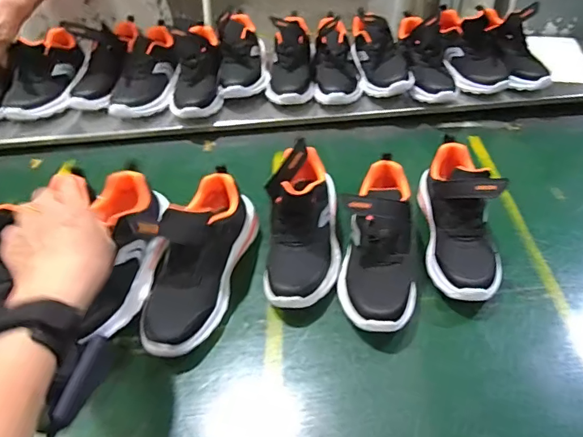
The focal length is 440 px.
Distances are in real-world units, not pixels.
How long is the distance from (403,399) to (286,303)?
0.161m

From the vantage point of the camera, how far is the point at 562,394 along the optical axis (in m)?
0.431

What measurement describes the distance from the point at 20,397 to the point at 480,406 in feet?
1.283

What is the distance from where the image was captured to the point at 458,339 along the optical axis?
491mm

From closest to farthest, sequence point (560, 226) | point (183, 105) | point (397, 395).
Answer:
point (397, 395)
point (560, 226)
point (183, 105)

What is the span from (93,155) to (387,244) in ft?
1.785

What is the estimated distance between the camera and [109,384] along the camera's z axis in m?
0.502

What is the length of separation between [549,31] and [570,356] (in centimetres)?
79.4

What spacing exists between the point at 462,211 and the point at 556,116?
411 mm

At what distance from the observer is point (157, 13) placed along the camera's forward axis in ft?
3.376

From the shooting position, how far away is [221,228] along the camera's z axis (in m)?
0.533

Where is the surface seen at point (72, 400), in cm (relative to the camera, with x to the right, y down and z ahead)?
(-15.3, 13.0, 35.2)

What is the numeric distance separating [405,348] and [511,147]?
0.474 meters

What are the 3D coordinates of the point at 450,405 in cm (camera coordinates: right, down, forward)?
(16.6, 19.2, 44.5)

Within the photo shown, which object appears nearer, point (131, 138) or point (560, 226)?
point (560, 226)

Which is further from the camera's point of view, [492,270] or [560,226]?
[560,226]

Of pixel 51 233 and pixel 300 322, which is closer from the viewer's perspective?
pixel 51 233

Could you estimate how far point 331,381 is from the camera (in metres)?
0.477

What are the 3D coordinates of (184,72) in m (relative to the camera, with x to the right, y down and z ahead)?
(-0.182, -0.259, 0.801)

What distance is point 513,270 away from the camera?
0.544m

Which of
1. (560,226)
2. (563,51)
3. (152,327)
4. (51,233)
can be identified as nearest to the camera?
(51,233)

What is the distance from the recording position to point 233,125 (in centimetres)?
80.4

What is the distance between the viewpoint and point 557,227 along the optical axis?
23.28 inches
